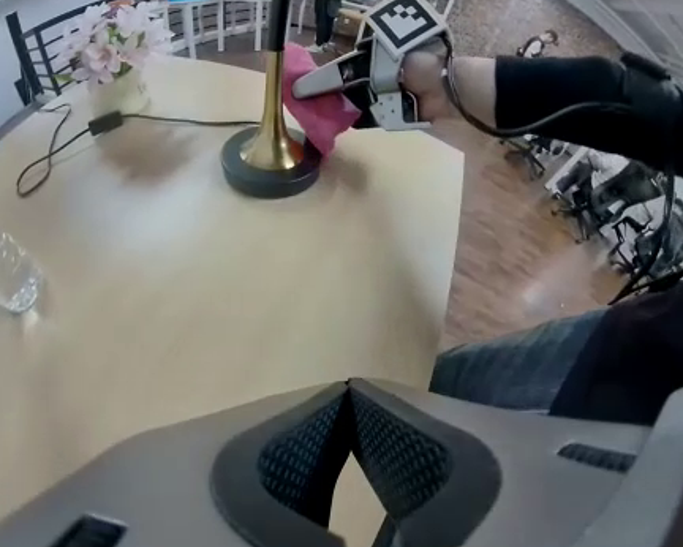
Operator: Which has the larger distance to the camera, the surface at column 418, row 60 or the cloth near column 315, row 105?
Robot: The cloth near column 315, row 105
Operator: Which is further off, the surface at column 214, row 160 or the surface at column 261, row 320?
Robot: The surface at column 214, row 160
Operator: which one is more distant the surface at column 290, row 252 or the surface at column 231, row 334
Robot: The surface at column 290, row 252
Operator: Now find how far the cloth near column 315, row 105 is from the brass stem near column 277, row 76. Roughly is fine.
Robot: Approx. 8 cm
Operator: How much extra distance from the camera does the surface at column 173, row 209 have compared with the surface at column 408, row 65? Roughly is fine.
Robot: Approx. 4 cm
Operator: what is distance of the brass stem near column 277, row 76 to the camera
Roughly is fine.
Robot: Approx. 19 cm
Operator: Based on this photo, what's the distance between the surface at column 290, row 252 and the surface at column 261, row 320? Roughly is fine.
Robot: Approx. 8 cm
